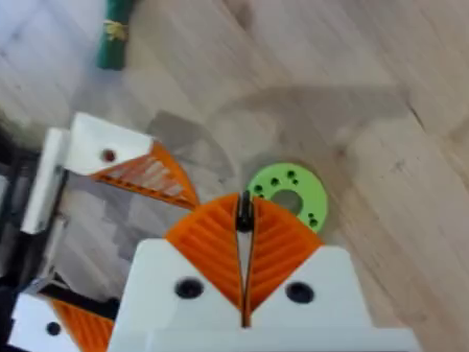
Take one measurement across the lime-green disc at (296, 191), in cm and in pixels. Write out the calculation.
Physical size ≈ 8.3 cm
Edge pixels: (260, 170), (327, 210)
Apparent size = √((327 - 260)² + (210 - 170)²) = 78 px
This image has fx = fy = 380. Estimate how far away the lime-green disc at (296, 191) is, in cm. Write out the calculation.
Depth = focal length · physical size / apparent size = 380 · 8.3 / 78 = 40.4 cm
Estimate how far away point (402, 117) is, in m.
0.40
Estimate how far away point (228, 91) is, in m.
0.41
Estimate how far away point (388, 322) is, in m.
0.45
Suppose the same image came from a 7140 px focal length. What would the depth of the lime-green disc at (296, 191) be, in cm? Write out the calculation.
Depth = focal length · physical size / apparent size = 7140 · 8.3 / 78 = 759.8 cm
